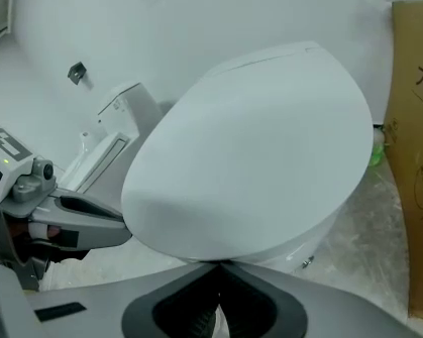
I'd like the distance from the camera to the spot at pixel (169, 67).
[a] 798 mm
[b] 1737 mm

[a]

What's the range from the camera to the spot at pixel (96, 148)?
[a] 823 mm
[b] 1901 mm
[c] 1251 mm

[a]

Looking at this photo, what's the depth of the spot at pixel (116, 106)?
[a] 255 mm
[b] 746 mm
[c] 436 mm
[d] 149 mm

[b]

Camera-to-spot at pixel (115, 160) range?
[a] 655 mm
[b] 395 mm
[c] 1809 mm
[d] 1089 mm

[a]

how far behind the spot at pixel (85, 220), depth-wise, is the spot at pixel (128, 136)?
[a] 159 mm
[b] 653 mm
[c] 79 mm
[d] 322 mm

[b]

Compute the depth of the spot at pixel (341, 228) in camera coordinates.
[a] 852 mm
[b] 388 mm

[b]

